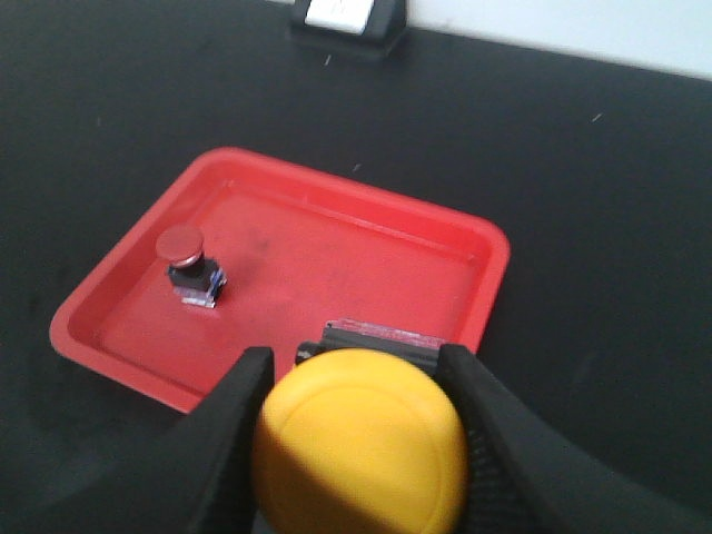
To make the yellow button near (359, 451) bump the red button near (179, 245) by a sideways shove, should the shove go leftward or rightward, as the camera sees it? Leftward
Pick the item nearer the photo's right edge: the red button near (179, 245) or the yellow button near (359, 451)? The yellow button
